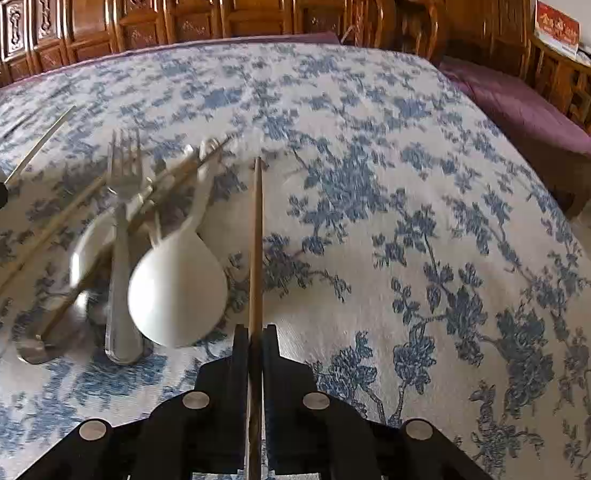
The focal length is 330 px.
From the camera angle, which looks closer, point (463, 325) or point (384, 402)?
point (384, 402)

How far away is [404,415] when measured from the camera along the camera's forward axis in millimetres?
135

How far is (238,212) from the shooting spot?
224mm

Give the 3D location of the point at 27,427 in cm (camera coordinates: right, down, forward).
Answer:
(-13.7, 9.9, 10.9)

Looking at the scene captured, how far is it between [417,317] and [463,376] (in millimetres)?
44

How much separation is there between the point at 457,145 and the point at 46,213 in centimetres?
40.1

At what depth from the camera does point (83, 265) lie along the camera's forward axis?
16.5 cm

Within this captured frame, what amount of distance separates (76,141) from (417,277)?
0.36 metres

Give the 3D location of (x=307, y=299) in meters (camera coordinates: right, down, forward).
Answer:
(0.007, 0.033, 0.179)

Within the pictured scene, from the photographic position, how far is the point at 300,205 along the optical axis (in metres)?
0.23

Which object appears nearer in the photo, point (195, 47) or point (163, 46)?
point (195, 47)

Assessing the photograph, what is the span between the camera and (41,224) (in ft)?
0.69

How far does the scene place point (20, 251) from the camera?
191 millimetres

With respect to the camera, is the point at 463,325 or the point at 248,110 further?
the point at 248,110

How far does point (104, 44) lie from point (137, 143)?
120.5 centimetres

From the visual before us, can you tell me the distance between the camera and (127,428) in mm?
65

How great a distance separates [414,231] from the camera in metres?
0.22
